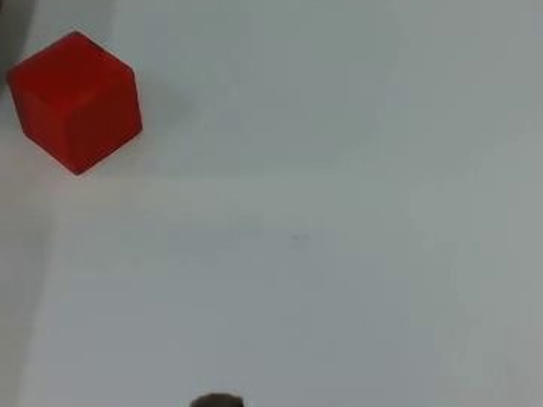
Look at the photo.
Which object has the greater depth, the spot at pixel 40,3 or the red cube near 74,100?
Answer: spot at pixel 40,3
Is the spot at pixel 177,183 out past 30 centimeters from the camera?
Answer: yes
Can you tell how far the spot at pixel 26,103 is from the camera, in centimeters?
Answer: 50.8
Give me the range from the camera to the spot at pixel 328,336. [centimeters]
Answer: 44.7
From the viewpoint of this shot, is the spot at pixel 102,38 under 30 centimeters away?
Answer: no
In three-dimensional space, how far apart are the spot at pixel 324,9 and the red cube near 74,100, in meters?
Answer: 0.198
